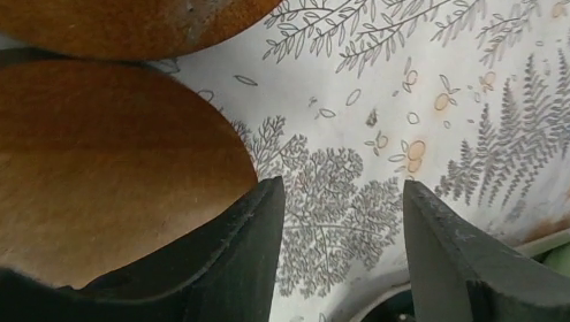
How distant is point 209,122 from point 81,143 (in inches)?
1.24

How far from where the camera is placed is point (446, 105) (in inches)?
8.36

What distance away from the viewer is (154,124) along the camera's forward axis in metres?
0.128

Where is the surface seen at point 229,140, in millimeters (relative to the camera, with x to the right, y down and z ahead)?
(-15, -6, 143)

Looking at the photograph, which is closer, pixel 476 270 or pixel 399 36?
pixel 476 270

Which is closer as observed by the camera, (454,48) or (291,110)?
(291,110)

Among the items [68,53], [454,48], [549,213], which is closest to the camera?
[68,53]

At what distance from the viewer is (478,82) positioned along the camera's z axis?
219mm

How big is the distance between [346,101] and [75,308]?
142mm

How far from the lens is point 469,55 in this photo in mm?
206

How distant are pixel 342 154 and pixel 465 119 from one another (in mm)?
75

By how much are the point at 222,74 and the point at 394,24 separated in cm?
6.8

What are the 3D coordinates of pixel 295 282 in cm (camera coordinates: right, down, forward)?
(0.5, 4.9, 20.7)

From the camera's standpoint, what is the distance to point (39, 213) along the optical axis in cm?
12.2

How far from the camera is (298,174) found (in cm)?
18.0

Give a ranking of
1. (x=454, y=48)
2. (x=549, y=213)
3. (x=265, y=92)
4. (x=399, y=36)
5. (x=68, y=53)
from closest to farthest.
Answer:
(x=68, y=53), (x=265, y=92), (x=399, y=36), (x=454, y=48), (x=549, y=213)

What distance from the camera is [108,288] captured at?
7.6cm

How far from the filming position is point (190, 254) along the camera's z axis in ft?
0.302

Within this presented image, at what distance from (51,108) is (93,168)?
0.018 meters

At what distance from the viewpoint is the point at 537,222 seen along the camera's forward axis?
1.098 feet

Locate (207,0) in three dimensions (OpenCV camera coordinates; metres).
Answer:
(-0.018, -0.039, 0.120)

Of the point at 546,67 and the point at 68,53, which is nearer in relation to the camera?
the point at 68,53

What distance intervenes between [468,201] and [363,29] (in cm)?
13.8
